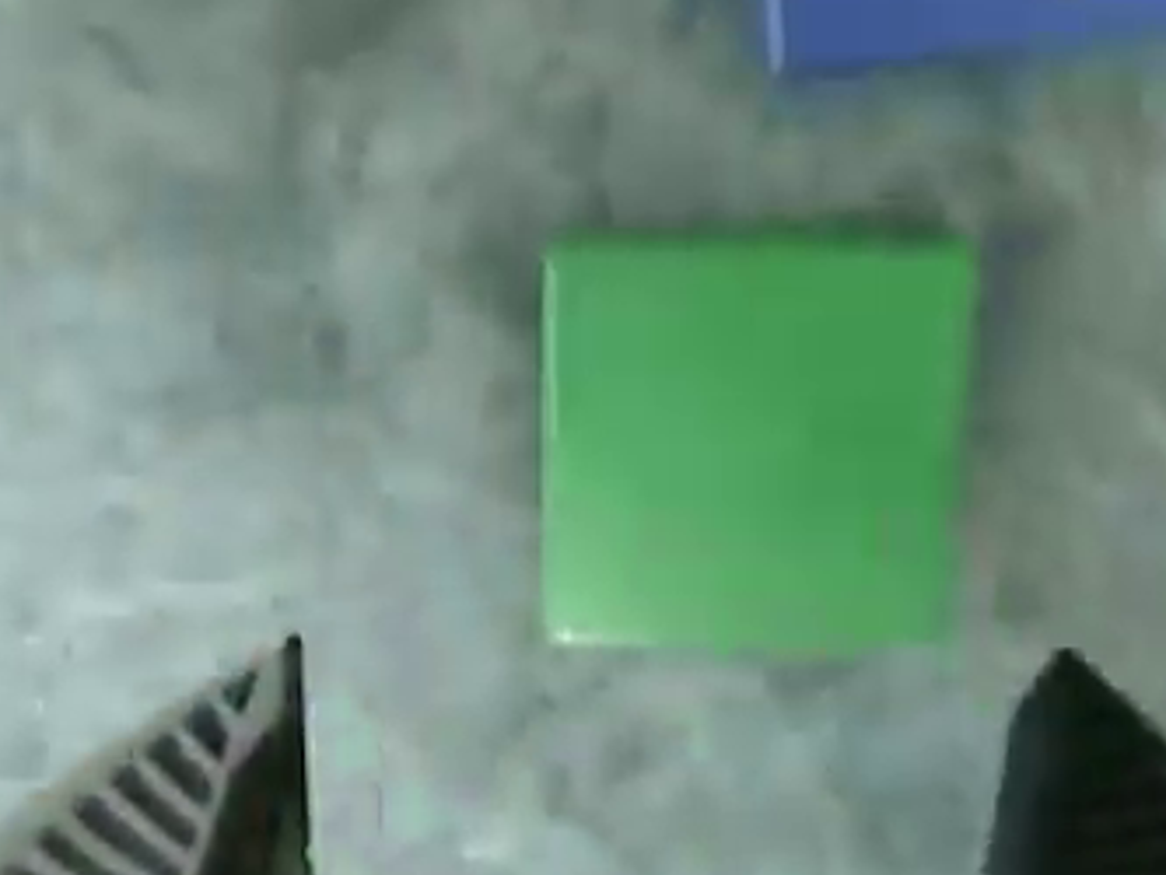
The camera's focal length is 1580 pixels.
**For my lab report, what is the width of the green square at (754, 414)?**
3.1 centimeters

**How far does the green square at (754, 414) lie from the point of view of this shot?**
11.8 centimeters

